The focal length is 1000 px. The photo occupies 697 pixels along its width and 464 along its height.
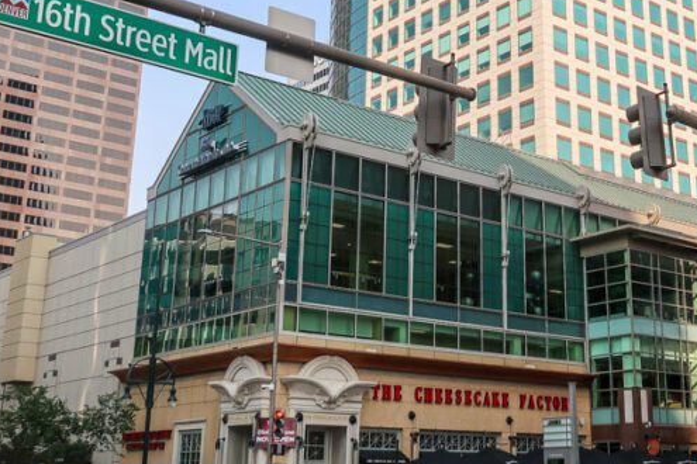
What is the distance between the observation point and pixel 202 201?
53371 millimetres

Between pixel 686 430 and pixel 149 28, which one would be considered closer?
pixel 149 28

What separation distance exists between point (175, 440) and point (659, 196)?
36053 mm

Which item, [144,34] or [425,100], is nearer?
[144,34]

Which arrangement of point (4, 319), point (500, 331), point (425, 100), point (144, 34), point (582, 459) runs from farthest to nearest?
point (4, 319) > point (500, 331) > point (582, 459) > point (425, 100) > point (144, 34)

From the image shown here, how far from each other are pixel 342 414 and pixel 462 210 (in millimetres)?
12759

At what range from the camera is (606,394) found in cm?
5483

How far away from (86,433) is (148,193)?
13549 millimetres

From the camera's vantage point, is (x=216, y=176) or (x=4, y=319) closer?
(x=216, y=176)

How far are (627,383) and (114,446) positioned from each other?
2795 centimetres

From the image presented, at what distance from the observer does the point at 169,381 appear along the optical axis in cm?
5249

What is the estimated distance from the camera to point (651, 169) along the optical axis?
14.6 meters

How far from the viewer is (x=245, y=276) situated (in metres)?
48.0

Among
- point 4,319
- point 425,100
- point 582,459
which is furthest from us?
point 4,319

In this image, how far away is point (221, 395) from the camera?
48.0 meters

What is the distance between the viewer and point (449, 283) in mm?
50938

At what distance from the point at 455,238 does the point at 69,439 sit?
22147 mm

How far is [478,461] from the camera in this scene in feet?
142

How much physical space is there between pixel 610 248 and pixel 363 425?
18.0 m

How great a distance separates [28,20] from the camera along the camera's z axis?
9.67 m

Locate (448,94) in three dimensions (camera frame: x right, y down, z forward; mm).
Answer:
(1276, -1753, 12582)

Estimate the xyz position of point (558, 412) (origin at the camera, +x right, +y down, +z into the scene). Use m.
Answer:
(11.39, 9.78, 54.05)

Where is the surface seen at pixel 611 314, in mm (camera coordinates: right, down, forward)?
(14698, 4620, 54963)
